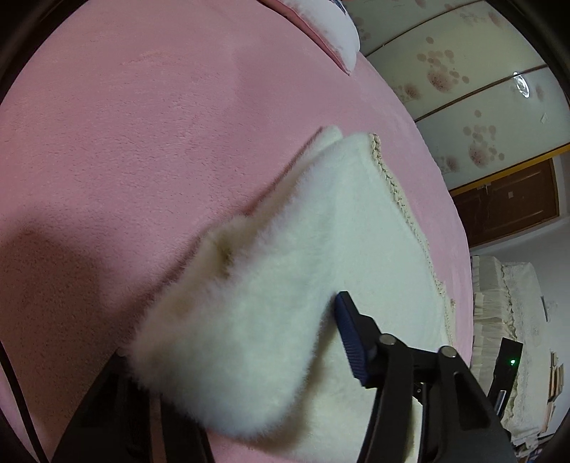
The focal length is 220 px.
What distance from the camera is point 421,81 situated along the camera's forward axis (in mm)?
1170

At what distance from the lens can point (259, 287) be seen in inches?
3.82

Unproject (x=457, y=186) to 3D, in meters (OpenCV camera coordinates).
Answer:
(1.558, -0.508, 1.497)

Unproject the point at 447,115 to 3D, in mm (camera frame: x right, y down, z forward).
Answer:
(1333, -1048, 1209)

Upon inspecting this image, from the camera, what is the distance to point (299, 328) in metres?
0.10

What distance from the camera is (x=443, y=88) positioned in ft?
3.56

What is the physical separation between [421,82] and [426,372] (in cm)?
206.1

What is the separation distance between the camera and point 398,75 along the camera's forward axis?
126.0 cm

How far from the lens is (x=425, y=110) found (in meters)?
1.31

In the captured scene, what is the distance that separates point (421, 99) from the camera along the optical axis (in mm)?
1273

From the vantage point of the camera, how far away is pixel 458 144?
4.219 feet

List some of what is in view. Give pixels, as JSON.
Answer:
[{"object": "brown door", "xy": [505, 203]}]
